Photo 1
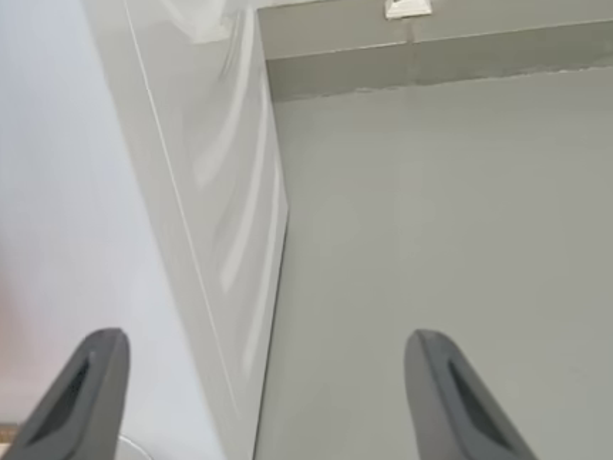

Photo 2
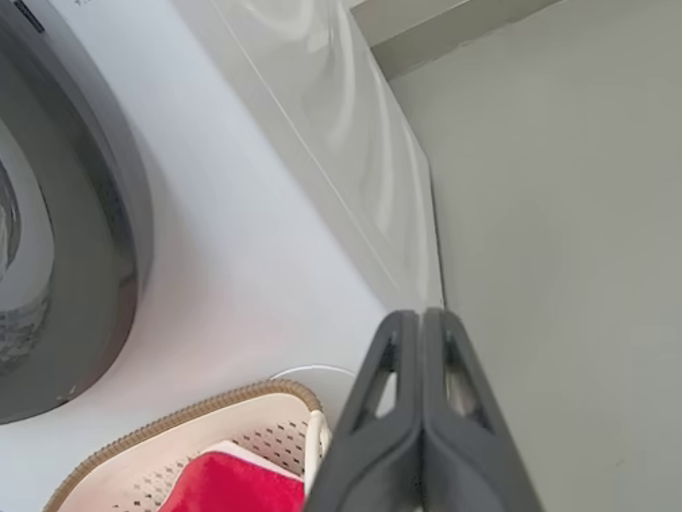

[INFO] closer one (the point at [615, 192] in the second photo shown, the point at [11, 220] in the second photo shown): the point at [11, 220] in the second photo shown
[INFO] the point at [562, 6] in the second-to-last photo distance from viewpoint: 1076 millimeters
